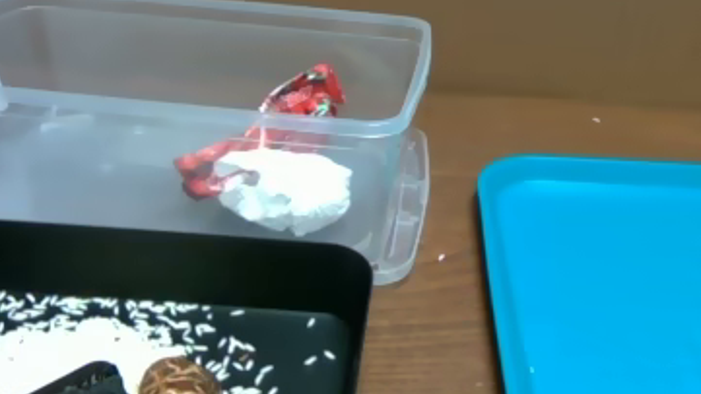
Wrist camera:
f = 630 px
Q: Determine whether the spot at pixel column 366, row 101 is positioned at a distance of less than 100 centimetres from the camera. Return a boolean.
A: true
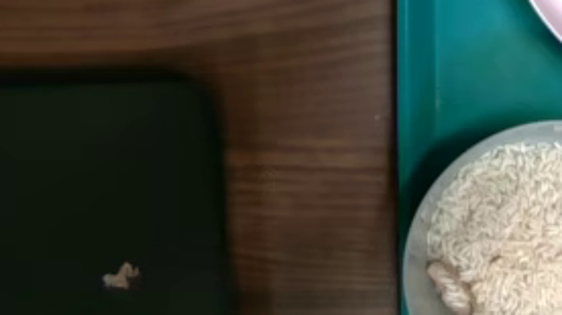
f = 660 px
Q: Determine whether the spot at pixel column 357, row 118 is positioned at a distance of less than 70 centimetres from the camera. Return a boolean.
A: true
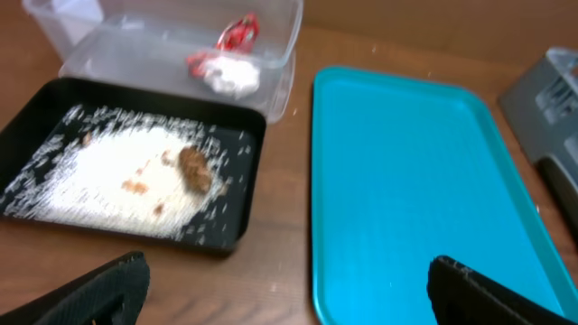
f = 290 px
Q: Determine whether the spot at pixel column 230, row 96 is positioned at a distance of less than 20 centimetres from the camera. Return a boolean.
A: false
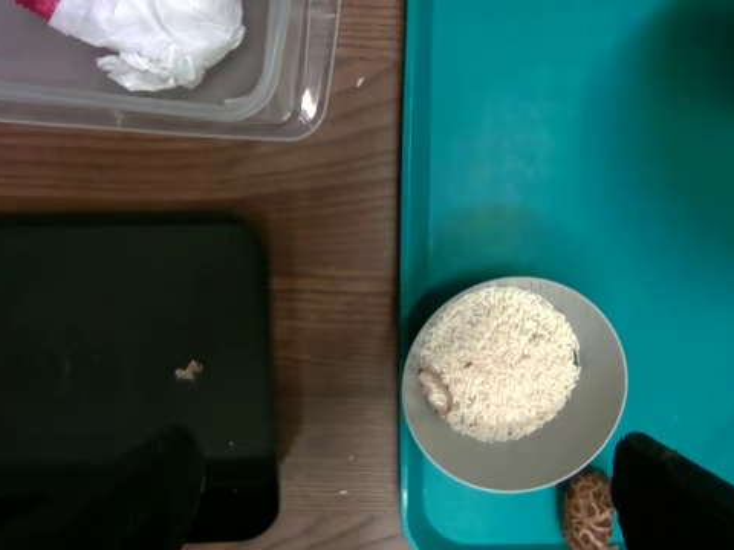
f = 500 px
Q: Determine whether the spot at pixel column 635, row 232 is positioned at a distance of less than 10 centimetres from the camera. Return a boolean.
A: false
